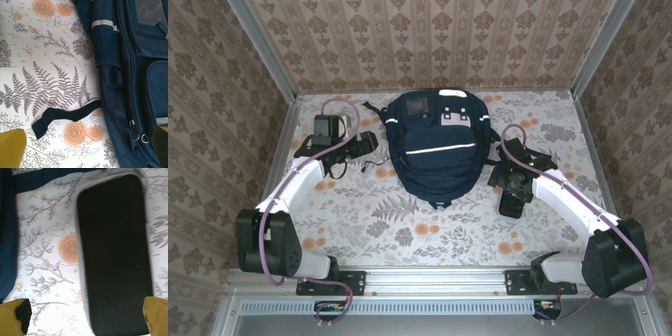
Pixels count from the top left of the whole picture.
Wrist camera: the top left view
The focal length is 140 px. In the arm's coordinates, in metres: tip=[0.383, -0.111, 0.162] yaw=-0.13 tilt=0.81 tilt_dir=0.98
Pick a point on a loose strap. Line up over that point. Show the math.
Loose strap: pixel (62, 117)
Going straight down, the gripper lands at: (52, 125)
Gap right in the image ≈ 0.008 m
Gap up in the image ≈ 0.013 m
Image right, in the arm's axes = (cos(yaw), sin(yaw)) = (cos(-0.13), sin(-0.13)) = (0.992, -0.130)
Image up, in the arm's axes = (-sin(yaw), cos(yaw)) = (0.130, 0.992)
Move = gap right × image right + gap up × image up = 0.008 × (0.992, -0.130) + 0.013 × (0.130, 0.992) = (0.010, 0.012) m
New position = tip + move = (0.383, -0.111) + (0.010, 0.012) = (0.393, -0.099) m
Length of the move = √(0.010² + 0.012²) = 0.016 m
Already lined up (within 0.02 m)? 0.016 < 0.02, so yes
